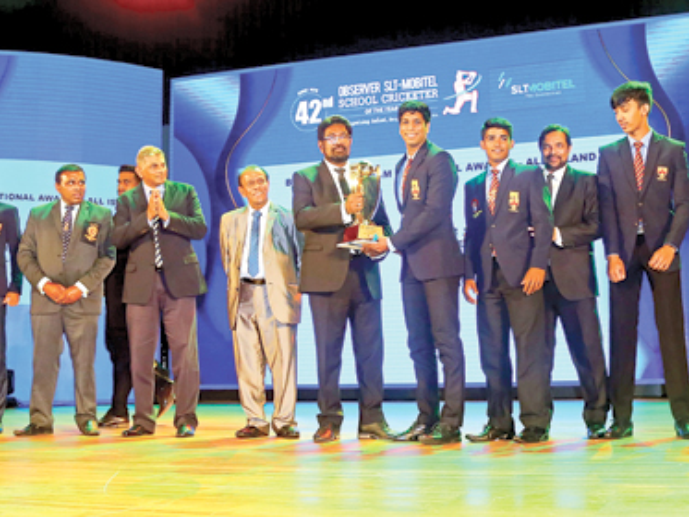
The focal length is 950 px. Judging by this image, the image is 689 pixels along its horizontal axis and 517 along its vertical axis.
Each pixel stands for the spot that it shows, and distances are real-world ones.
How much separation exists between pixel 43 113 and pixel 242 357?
382cm

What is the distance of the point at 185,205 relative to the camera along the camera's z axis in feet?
14.4

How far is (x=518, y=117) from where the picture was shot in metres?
6.60

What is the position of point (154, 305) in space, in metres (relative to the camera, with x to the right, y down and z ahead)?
(-0.86, 0.21, 4.30)

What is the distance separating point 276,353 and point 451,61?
134 inches

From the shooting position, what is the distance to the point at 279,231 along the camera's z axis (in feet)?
13.7

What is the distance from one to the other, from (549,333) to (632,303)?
1.16 ft

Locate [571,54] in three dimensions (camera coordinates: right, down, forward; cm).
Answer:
(156, -140, 650)

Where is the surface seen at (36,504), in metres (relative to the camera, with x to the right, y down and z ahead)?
(-0.67, 0.53, 2.06)

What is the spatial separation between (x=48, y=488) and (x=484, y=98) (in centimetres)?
496

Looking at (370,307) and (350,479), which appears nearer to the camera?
(350,479)

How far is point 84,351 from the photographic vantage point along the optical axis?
14.4ft

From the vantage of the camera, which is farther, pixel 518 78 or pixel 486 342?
pixel 518 78

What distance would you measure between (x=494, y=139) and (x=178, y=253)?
4.99 ft

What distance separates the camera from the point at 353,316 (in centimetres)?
390

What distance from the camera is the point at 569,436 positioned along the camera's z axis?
3.77m

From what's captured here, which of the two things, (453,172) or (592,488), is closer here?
(592,488)

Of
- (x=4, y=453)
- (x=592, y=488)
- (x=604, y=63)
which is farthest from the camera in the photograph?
(x=604, y=63)

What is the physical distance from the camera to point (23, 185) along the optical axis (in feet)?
23.2

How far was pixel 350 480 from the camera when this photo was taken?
7.95ft

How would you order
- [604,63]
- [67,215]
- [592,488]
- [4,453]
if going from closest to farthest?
1. [592,488]
2. [4,453]
3. [67,215]
4. [604,63]

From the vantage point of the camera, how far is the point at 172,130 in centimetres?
751

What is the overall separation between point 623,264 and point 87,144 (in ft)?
16.0
